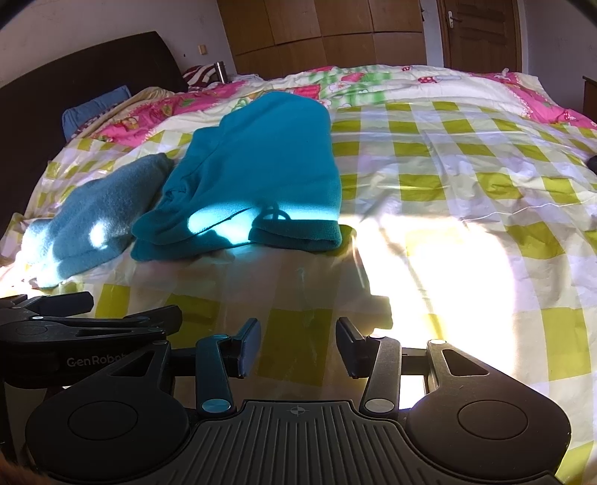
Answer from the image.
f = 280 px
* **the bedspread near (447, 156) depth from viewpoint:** 34.3 cm
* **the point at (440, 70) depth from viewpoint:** 75.9 cm
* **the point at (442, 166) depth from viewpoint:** 32.8 cm
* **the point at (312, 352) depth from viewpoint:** 18.3 cm
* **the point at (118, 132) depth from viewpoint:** 69.4 cm
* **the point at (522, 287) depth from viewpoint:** 16.5 cm
